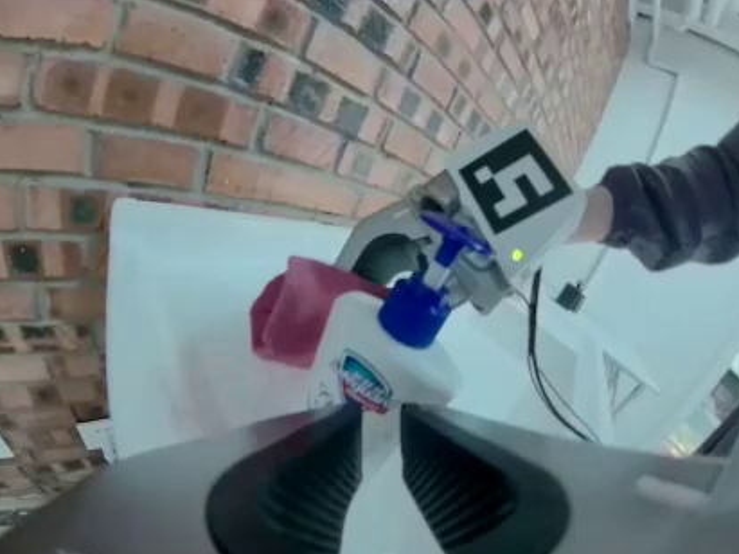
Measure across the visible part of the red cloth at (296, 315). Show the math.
Actual span ≈ 8.1 cm
Edge pixels: (255, 354), (343, 272)
Span in the image = √((343 - 255)² + (354 - 272)²) = 120 px
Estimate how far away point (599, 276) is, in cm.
132.8
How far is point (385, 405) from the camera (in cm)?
12.9
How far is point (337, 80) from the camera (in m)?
0.30
